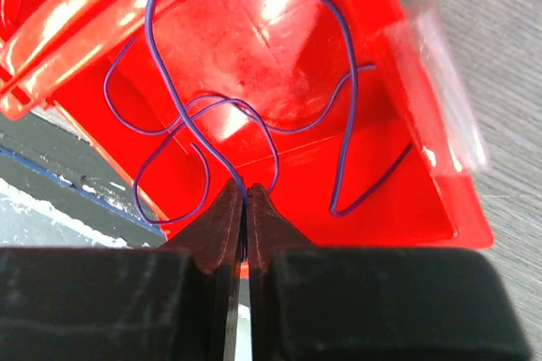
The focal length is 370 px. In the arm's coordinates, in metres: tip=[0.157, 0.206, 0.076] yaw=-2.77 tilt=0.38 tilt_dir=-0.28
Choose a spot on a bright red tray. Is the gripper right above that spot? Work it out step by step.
Bright red tray: pixel (240, 37)
Where the gripper would land: (280, 113)
Gap right in the picture ~ -0.021 m
Gap up in the picture ~ 0.039 m
Picture right, in the arm's axes = (cos(yaw), sin(yaw)) = (cos(-2.77), sin(-2.77)) = (-0.932, -0.363)
Picture up, in the arm's axes = (-sin(yaw), cos(yaw)) = (0.363, -0.932)
Move = gap right * picture right + gap up * picture up = -0.021 * (-0.932, -0.363) + 0.039 * (0.363, -0.932) = (0.034, -0.029) m
Goal = tip + move = (0.157, 0.206) + (0.034, -0.029) = (0.191, 0.177) m
Length of the move = sqrt(0.034**2 + (-0.029)**2) = 0.045 m
Lined up (within 0.02 m)? 0.045 >= 0.02, so no
